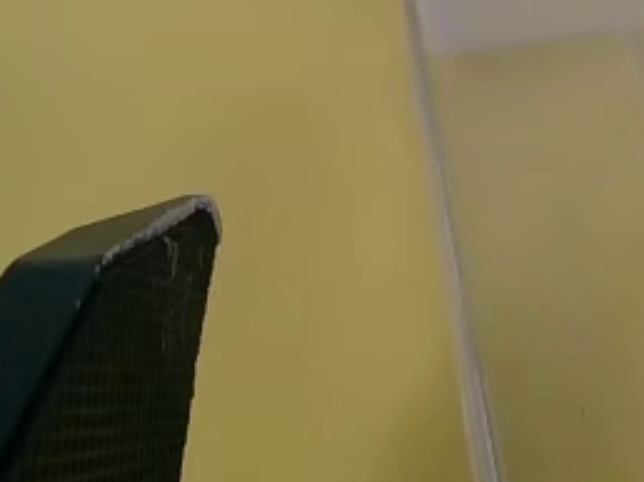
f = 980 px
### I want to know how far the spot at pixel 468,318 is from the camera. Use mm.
About 137 mm.

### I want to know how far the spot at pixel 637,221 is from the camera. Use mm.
About 140 mm.

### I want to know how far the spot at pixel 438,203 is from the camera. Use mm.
About 147 mm.

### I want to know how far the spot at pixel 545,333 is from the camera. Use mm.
About 134 mm.

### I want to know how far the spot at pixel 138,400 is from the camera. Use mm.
About 82 mm.

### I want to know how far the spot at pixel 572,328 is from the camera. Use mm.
About 134 mm.

